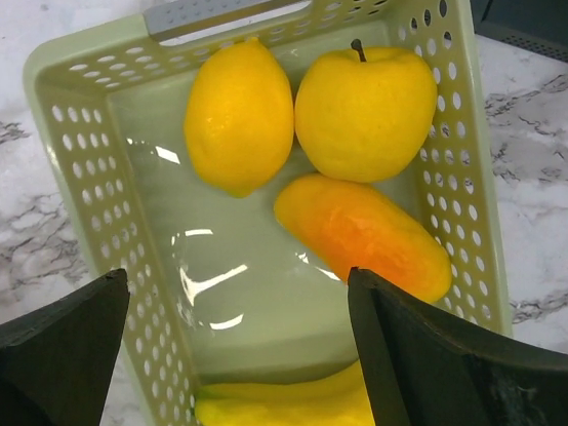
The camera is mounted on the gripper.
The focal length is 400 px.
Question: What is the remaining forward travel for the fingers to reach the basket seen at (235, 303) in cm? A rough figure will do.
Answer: 7 cm

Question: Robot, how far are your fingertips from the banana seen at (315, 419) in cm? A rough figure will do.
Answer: 15 cm

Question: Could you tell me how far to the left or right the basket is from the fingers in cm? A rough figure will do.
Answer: left 1 cm

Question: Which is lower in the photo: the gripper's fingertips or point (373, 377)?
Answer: point (373, 377)

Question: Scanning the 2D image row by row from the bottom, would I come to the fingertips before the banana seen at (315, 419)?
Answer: no

